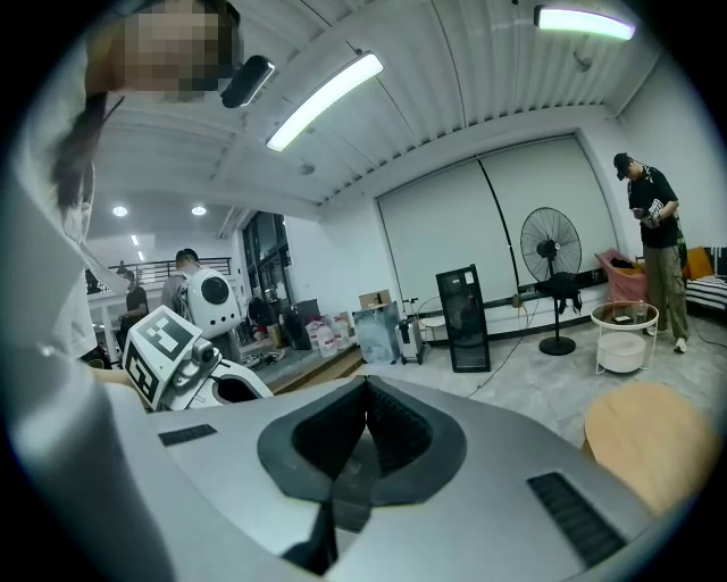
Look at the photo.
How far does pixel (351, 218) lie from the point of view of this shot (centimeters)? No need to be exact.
300 cm
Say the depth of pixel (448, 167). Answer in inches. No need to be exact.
86 in
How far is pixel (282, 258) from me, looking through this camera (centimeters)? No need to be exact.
465 cm
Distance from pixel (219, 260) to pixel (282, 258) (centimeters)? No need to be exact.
370 cm
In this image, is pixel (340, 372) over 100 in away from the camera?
no
